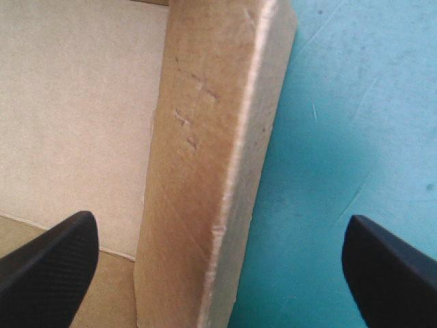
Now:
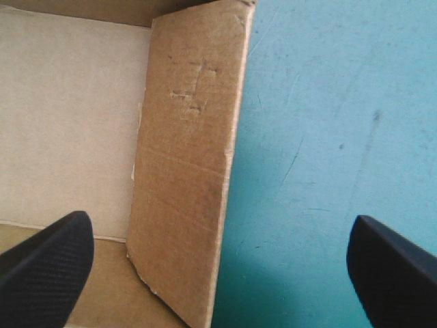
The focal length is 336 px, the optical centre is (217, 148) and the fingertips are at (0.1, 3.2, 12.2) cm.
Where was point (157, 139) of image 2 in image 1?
[160, 165]
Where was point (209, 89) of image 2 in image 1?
[206, 123]
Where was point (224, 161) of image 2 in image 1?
[211, 241]
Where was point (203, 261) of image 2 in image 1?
out of view
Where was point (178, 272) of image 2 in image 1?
out of view
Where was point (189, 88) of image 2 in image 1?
[188, 112]
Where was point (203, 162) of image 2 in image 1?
[190, 226]
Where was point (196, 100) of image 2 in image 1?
[192, 133]
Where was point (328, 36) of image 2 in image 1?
[434, 21]
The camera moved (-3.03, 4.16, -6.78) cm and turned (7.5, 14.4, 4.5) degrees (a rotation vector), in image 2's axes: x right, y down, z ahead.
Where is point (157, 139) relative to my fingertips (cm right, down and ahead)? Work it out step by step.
Same point in image 1: (160, 165)
Lens distortion: small
Without the rotation = (160, 165) rotated by (-7.5, -14.4, -4.5) degrees = (69, 221)
Shift in x = 69 - 157 = -88 px
Pixels from centre = 69 - 217 = -148 px
Depth = (focal length × move right - pixels from centre × move ahead) / shift = (336 × (-3.03) - (-148) × (-6.78)) / (-88) = (-1018.08 - 1003.44) / (-88) = -2021.52 / (-88) = 23.0 cm
Right of the camera = (x - centre x) × depth / focal length = (157 - 217) × 23.0 / 336 = -4.1 cm
Down from the camera = (y - centre y) × depth / focal length = (139 - 148) × 23.0 / 336 = -0.6 cm
From the fingertips = (right, down, depth) - fingertips = (-4.1, -0.6, 23.0) - (0.1, 3.2, 12.2) = (-4.2, -3.8, 10.8) cm
Between the fingers? no
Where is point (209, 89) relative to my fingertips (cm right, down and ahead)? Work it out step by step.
Same point in image 1: (206, 123)
Lens distortion: small
Without the rotation = (206, 123) rotated by (-7.5, -14.4, -4.5) degrees = (119, 172)
Shift in x = 119 - 209 = -90 px
Pixels from centre = 119 - 217 = -98 px
Depth = (focal length × move right - pixels from centre × move ahead) / shift = (336 × (-3.03) - (-98) × (-6.78)) / (-90) = (-1018.08 - 664.44) / (-90) = -1682.52 / (-90) = 18.7 cm
Right of the camera = (x - centre x) × depth / focal length = (209 - 217) × 18.7 / 336 = -0.4 cm
Down from the camera = (y - centre y) × depth / focal length = (89 - 148) × 18.7 / 336 = -3.3 cm
From the fingertips = (right, down, depth) - fingertips = (-0.4, -3.3, 18.7) - (0.1, 3.2, 12.2) = (-0.5, -6.5, 6.5) cm
Between the fingers? no
